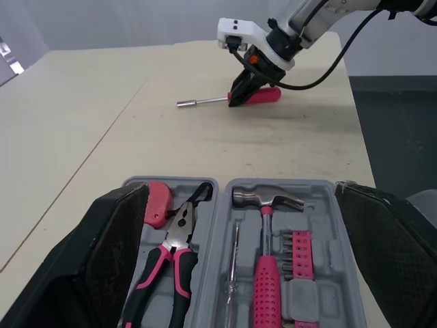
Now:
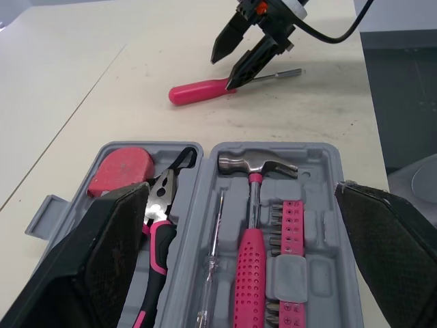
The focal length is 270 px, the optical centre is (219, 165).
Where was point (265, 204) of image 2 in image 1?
[276, 234]
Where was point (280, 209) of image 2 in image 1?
[290, 238]
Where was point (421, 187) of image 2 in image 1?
hidden
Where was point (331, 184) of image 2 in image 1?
[333, 217]
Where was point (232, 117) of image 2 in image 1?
[241, 155]
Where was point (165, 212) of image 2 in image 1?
[186, 241]
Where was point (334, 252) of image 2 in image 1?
[340, 277]
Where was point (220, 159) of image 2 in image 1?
[235, 193]
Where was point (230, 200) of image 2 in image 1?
[245, 230]
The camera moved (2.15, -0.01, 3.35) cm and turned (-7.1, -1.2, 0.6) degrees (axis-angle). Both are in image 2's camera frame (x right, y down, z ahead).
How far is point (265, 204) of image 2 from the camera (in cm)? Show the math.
In image 1: (276, 234)
Lens distortion: small
With the camera's turn undone = (276, 234) rotated by (7.1, 1.2, -0.6) degrees = (281, 199)
Disparity in x = 281 - 265 = 16 px
Pixels from centre = 281 - 219 = 62 px
Depth = (focal length * move right - pixels from centre * move ahead) / disparity = (270 * 2.15 - 62 * 3.35) / 16 = (580.5 - 207.7) / 16 = 372.8 / 16 = 23.3 cm
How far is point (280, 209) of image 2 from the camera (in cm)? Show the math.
In image 1: (290, 238)
Lens distortion: small
With the camera's turn undone = (290, 238) rotated by (7.1, 1.2, -0.6) degrees = (295, 203)
Disparity in x = 295 - 280 = 15 px
Pixels from centre = 295 - 219 = 76 px
Depth = (focal length * move right - pixels from centre * move ahead) / disparity = (270 * 2.15 - 76 * 3.35) / 15 = (580.5 - 254.6) / 15 = 325.9 / 15 = 21.7 cm
